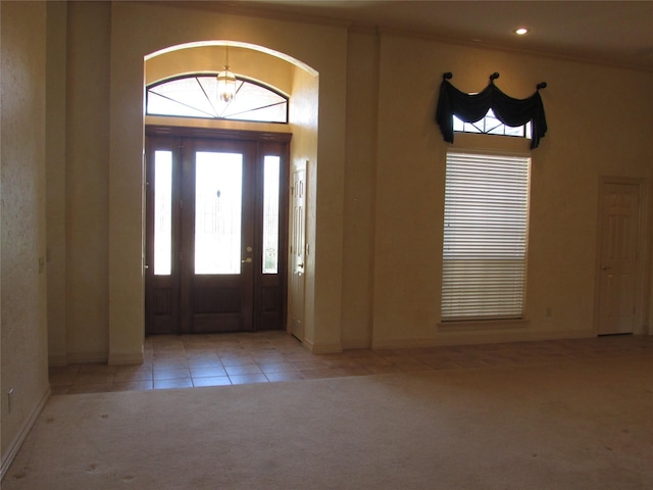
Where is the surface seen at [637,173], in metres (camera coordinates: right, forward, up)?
(4.10, 6.93, 0.95)

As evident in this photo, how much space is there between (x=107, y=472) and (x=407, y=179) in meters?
4.17

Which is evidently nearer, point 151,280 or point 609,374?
point 609,374

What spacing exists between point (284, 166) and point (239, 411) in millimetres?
3538

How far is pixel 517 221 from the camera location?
21.0ft

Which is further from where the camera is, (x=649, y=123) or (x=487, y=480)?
(x=649, y=123)

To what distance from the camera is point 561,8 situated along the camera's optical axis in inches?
201

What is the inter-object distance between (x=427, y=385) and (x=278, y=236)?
2.87 metres

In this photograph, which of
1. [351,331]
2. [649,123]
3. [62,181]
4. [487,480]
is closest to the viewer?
[487,480]

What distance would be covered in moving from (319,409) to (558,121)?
475cm

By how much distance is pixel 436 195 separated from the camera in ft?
19.7

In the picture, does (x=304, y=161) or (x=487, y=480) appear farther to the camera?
(x=304, y=161)

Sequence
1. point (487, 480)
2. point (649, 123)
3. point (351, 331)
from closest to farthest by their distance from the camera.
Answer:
1. point (487, 480)
2. point (351, 331)
3. point (649, 123)

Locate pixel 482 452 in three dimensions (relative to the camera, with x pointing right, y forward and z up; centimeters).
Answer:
(98, 332, -131)

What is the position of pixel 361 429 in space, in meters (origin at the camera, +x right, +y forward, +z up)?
(0.24, 3.65, -1.28)

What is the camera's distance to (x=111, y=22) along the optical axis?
4.92 m

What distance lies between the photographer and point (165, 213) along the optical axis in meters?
6.28

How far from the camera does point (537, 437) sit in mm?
3588

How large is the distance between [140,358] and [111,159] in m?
1.92

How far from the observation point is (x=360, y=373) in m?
4.97

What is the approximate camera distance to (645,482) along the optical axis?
3.00 m

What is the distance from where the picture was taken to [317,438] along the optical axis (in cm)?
348

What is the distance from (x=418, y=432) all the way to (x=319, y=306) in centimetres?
220
